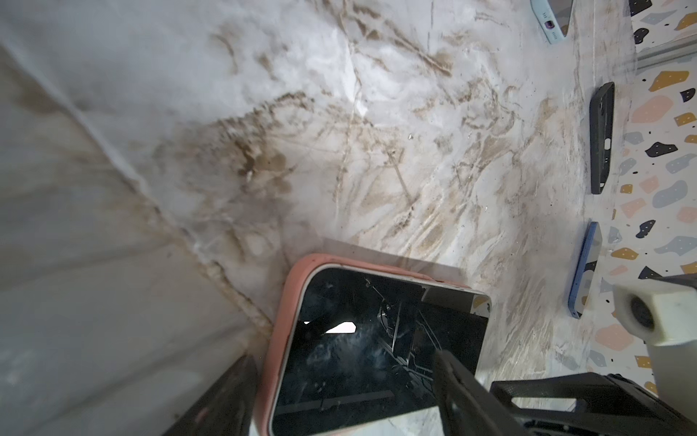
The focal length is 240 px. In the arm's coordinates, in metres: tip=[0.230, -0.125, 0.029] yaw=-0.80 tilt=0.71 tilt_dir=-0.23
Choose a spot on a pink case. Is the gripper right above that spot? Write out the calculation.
Pink case: pixel (278, 340)
Spot straight below the gripper: (327, 357)
Gap right in the picture ≈ -0.019 m
Gap up in the picture ≈ 0.010 m
Picture right, in the arm's axes = (cos(yaw), sin(yaw)) = (cos(-0.80), sin(-0.80)) = (0.697, -0.717)
Picture up, in the arm's axes = (-sin(yaw), cos(yaw)) = (0.717, 0.697)
Move = gap right × picture right + gap up × picture up = -0.019 × (0.697, -0.717) + 0.010 × (0.717, 0.697) = (-0.006, 0.021) m
Target = tip + move = (0.230, -0.125) + (-0.006, 0.021) = (0.224, -0.104) m
Length of the move = √((-0.006)² + 0.021²) = 0.022 m
Lined up (within 0.02 m)? 0.022 ≥ 0.02, so no
